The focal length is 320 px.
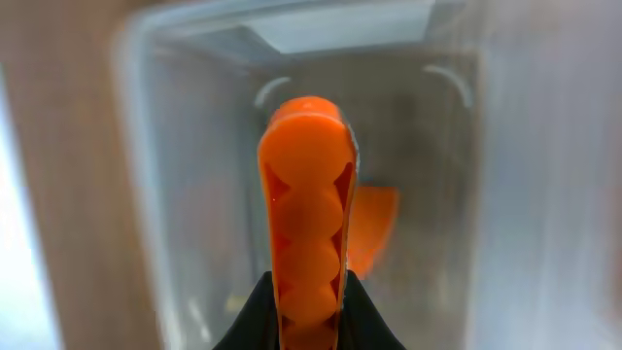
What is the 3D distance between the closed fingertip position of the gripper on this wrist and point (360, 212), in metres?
0.143

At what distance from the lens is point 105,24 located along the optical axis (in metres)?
0.252

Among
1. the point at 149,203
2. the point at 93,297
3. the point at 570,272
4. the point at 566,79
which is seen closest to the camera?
the point at 566,79

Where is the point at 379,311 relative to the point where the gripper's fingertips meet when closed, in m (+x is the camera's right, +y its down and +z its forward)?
(0.055, 0.075, 0.156)

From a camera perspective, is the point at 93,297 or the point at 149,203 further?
the point at 93,297

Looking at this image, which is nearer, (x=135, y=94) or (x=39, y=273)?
(x=135, y=94)

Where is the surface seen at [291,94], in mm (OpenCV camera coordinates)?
(-15, -59, 231)

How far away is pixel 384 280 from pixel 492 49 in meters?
0.178

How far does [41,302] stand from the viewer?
324 mm

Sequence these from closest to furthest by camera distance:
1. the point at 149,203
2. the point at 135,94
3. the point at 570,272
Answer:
the point at 570,272 < the point at 135,94 < the point at 149,203

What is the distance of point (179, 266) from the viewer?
0.944ft

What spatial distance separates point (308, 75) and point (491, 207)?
157mm

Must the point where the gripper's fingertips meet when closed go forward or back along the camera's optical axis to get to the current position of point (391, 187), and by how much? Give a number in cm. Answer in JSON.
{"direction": "forward", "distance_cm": 13.3}

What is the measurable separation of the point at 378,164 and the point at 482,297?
0.125 m

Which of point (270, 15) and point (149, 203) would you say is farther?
point (149, 203)

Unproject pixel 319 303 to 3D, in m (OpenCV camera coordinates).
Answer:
(0.002, 0.028, 0.069)

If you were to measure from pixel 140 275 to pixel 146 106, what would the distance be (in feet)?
0.528

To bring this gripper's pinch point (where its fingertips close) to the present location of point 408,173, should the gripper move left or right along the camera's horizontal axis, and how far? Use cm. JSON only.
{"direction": "right", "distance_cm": 6.9}

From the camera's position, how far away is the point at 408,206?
22.9 centimetres

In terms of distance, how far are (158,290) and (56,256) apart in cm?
12.2

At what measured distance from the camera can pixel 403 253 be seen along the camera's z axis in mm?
237

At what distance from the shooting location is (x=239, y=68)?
0.771 ft

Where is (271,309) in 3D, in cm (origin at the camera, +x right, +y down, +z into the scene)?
(-0.9, 3.0, 7.0)

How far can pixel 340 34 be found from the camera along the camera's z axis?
8.43 inches

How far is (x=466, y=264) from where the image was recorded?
229 millimetres

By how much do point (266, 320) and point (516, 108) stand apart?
20.8 cm

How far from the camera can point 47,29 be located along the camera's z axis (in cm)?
26.5
